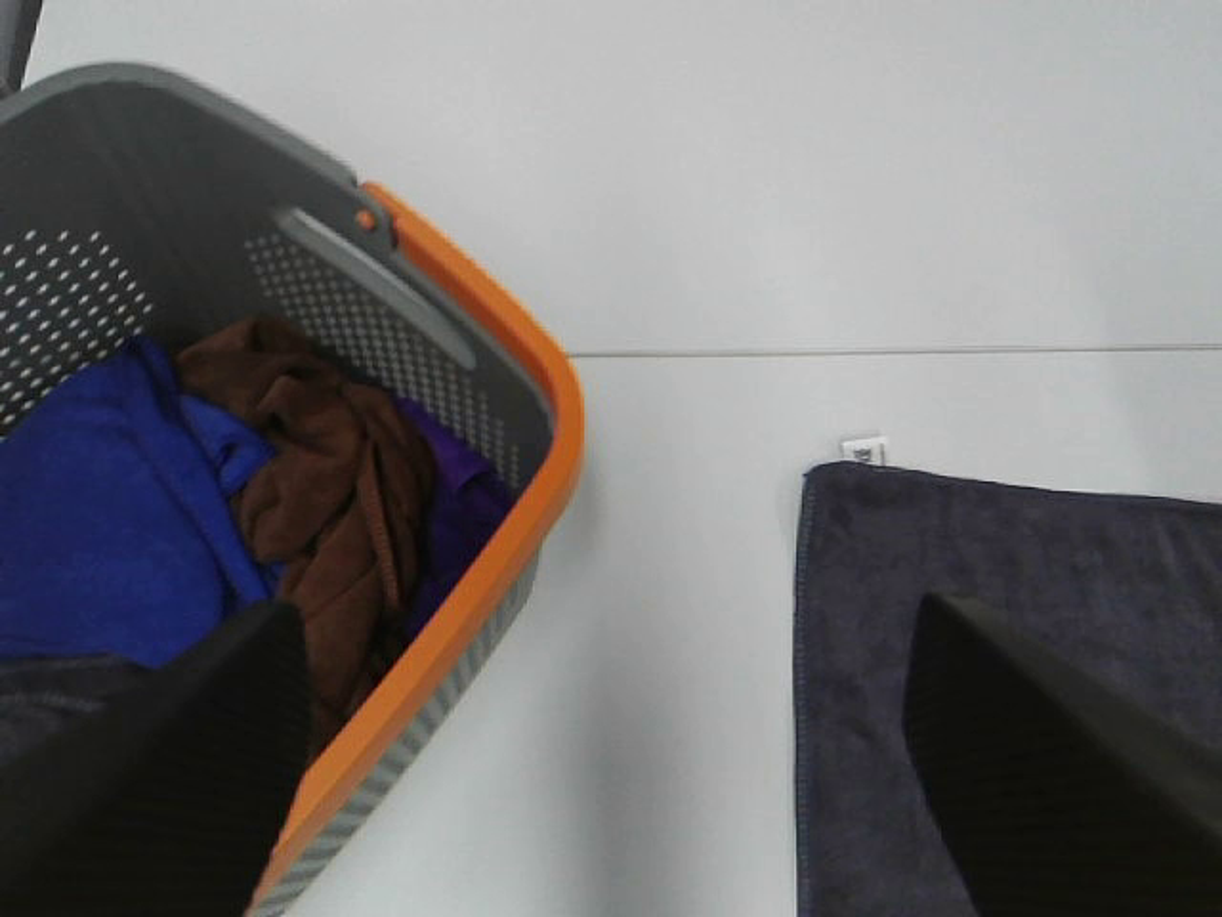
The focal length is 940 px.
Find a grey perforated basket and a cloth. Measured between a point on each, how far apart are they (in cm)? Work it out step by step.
Grey perforated basket: at (163, 214), depth ≈ 43.3 cm
Cloth: at (125, 562), depth ≈ 41.3 cm
Gap across the image ≈ 15.5 cm
Depth gap = 43.3 - 41.3 = 2.0 cm
Straight-line distance = √(gap across the image² + depth gap²) = √(15.5² + 2.0²) = 15.6 cm
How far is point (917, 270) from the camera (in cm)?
59.4
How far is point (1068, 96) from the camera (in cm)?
66.6
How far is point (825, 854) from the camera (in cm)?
44.5
